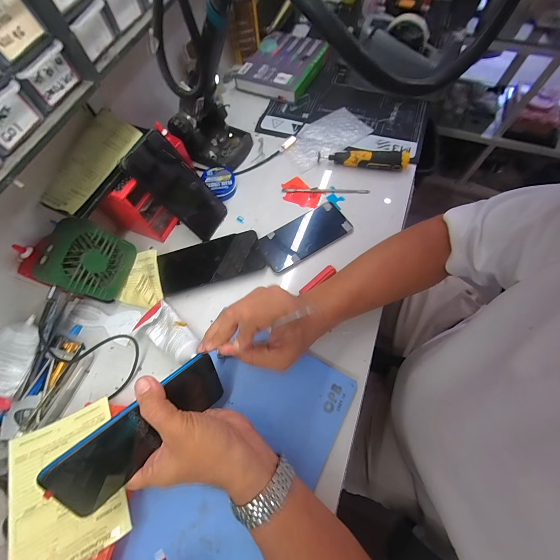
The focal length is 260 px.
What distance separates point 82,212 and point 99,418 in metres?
0.266

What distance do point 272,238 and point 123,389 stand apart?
0.318 metres

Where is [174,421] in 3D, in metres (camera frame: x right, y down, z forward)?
(-0.097, 0.130, 0.233)

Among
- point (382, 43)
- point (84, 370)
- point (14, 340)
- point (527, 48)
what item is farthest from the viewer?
point (527, 48)

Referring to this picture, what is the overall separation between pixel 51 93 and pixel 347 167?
0.432 meters

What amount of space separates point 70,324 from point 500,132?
5.346ft

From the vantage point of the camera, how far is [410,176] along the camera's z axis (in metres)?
0.476

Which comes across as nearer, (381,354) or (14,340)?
(14,340)

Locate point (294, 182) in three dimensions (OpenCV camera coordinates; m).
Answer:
(0.028, -0.185, 0.486)

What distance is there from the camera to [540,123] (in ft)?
3.779

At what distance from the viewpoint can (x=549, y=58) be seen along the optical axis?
115.7cm

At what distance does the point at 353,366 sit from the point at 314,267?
0.161m

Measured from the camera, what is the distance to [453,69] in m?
0.286

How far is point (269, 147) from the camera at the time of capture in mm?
525

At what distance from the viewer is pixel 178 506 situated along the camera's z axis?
30.5cm

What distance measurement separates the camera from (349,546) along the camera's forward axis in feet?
0.846

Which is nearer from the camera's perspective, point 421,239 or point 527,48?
point 421,239

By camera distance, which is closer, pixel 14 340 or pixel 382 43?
pixel 14 340

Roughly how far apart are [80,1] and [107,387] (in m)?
0.432

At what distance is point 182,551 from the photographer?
0.939 ft

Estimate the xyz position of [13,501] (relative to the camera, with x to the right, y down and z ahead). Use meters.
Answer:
(-0.286, 0.237, 0.274)

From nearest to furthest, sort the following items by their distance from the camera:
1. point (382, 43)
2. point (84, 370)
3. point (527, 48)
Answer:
1. point (84, 370)
2. point (382, 43)
3. point (527, 48)

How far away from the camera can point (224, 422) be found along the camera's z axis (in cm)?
26.2
